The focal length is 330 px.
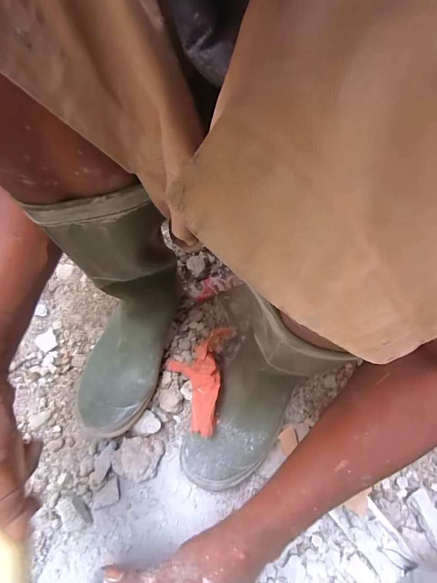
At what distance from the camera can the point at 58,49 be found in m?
0.152

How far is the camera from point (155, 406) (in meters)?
0.478

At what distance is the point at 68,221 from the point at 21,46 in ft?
0.417

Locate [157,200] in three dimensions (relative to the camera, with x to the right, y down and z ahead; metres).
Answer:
(-0.051, -0.076, 0.274)

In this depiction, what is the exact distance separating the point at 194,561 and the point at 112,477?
0.641 ft

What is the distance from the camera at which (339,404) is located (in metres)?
0.298

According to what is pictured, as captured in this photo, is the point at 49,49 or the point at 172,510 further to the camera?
the point at 172,510

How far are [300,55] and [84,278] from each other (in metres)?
0.591

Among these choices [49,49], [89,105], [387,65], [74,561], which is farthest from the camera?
[74,561]

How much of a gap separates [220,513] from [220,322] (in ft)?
0.854

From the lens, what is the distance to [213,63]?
0.170 meters

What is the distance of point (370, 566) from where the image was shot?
1.261ft

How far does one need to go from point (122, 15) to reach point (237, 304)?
1.467 feet

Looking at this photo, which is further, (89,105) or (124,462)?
(124,462)

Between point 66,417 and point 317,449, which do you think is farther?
point 66,417

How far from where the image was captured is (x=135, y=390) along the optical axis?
1.448ft

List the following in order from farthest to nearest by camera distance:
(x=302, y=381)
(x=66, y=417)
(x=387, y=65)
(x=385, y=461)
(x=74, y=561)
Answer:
1. (x=302, y=381)
2. (x=66, y=417)
3. (x=74, y=561)
4. (x=385, y=461)
5. (x=387, y=65)

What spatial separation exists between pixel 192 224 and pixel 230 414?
1.282 feet

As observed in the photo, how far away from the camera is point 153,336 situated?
46.0 cm

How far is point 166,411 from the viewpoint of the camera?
481mm

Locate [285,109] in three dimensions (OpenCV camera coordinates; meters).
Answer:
(0.015, -0.041, 0.074)

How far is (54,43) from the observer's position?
15.0cm

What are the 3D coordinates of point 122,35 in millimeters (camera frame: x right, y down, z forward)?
(-44, -118, 151)
